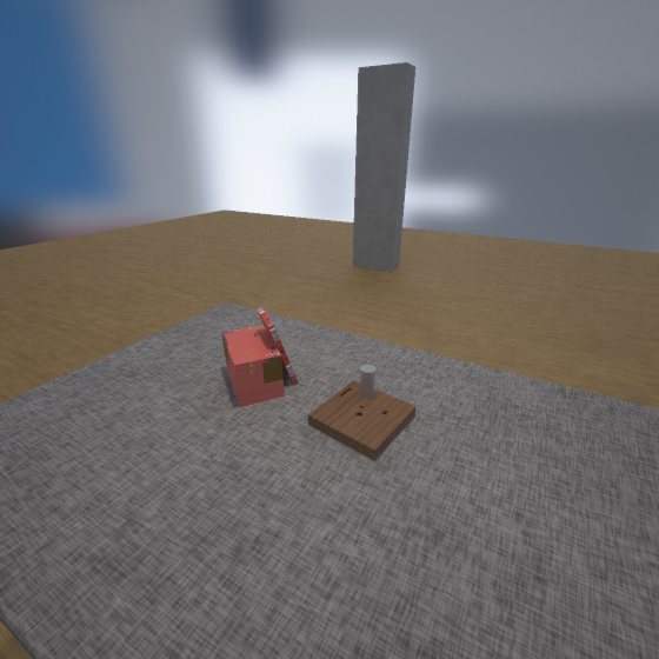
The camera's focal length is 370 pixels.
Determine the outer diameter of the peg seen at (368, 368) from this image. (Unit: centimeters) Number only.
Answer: 1.9
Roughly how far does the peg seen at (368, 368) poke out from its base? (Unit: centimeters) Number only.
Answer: 3.8
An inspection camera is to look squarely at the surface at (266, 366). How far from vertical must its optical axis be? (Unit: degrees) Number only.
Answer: 90
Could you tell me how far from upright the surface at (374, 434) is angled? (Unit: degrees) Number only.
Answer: 90
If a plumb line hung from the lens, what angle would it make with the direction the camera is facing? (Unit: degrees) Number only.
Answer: 64
